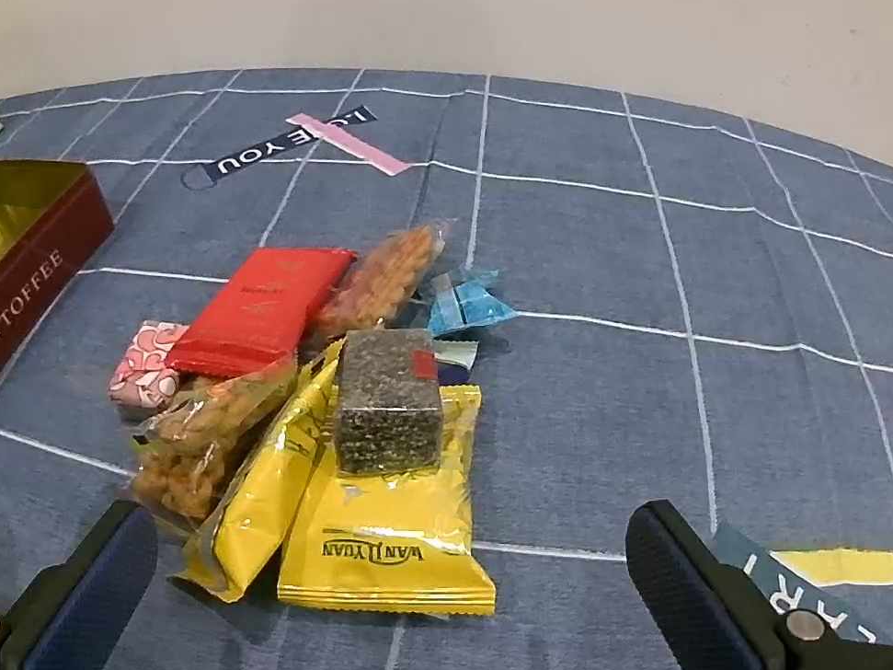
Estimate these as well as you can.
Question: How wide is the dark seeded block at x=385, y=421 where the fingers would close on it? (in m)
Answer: 0.034 m.

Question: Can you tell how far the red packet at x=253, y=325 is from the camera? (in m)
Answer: 0.254 m.

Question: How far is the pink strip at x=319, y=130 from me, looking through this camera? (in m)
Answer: 0.421 m.

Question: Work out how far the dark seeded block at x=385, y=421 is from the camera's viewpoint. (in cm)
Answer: 18.6 cm.

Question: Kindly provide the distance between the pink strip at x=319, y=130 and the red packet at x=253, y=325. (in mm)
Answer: 230 mm.

